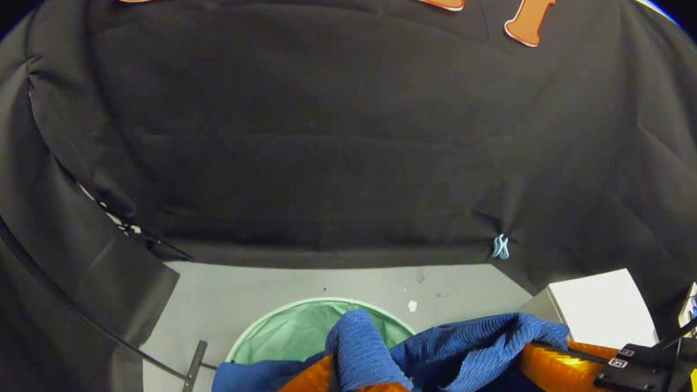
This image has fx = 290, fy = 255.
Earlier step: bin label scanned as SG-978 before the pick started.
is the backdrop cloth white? No, it's black.
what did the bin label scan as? The bin label scanned as SG-978.
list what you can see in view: A black cloth backdrop, a grey surface, a round green container, blue ribbed fabric, orange gripper fingers, a white box, a small light blue clip and some orange cutout shapes.
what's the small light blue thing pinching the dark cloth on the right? It looks like a small clip or clothespin.
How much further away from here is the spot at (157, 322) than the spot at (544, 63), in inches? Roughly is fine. 13 inches
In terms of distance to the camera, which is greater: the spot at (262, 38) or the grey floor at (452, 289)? the grey floor at (452, 289)
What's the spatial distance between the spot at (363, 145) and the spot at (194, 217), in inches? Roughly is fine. 21 inches
